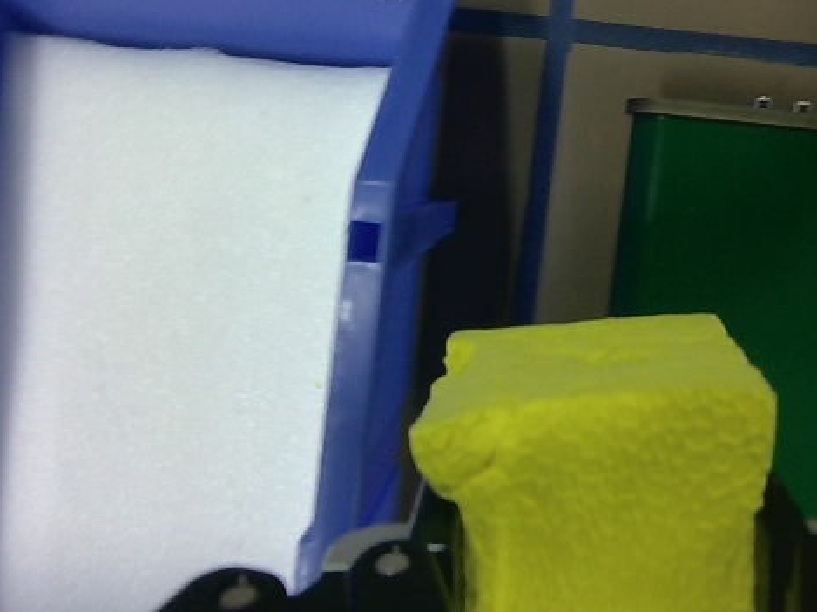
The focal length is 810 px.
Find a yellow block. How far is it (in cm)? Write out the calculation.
Position in the image: (600, 450)
Endpoints: (417, 463), (769, 463)
Size in the image = 769 − 417 = 352 px
Physical size ≈ 5.5 cm
Depth = focal length × physical size ÷ size in the image = 810 × 5.5 ÷ 352 = 12.7 cm
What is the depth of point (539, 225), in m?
0.347
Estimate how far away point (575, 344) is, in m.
0.150
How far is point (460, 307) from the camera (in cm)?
34.9
